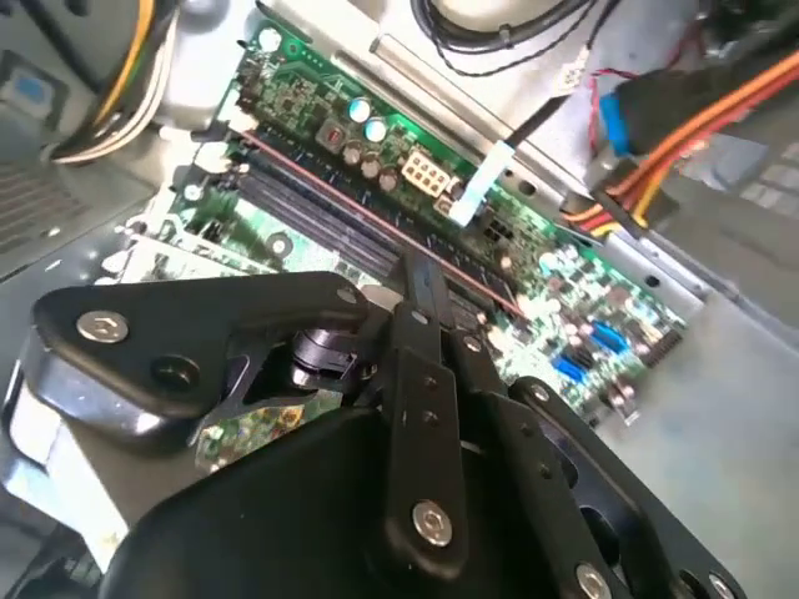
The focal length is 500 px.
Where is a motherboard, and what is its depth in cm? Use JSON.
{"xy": [331, 181], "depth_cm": 18.9}
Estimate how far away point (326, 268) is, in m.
0.236
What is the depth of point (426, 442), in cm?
7.6
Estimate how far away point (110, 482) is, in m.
0.061
